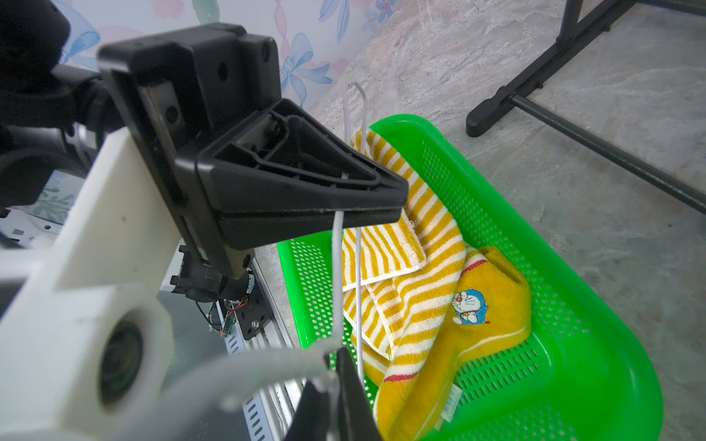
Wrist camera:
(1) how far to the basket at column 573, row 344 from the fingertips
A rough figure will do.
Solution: 0.25 metres
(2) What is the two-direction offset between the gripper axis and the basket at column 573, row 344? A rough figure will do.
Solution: right: 0.21 metres, then down: 0.10 metres
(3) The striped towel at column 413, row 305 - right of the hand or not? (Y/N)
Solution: Y
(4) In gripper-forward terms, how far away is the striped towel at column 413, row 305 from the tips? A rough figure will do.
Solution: 0.13 metres
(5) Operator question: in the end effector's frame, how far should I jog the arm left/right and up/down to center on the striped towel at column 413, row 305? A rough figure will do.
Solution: right: 0.08 metres, then down: 0.10 metres
